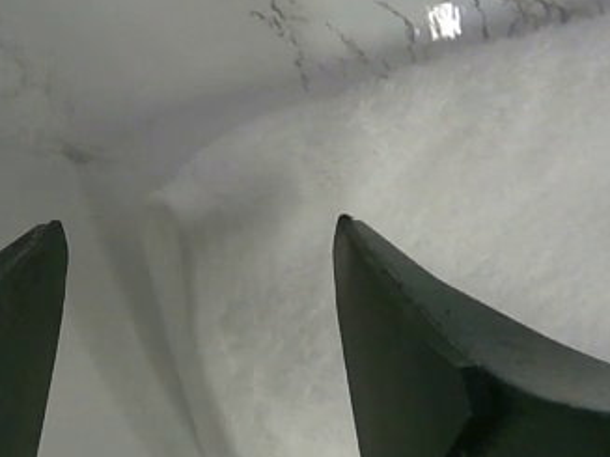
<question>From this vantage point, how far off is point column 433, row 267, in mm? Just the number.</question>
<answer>211</answer>
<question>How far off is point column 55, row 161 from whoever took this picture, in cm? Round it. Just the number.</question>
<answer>16</answer>
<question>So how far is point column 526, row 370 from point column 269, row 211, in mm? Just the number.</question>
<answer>110</answer>
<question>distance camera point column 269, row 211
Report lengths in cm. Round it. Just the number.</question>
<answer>18</answer>
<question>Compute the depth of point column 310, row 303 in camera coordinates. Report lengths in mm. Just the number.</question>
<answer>197</answer>
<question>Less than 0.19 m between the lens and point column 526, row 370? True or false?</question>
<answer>True.</answer>
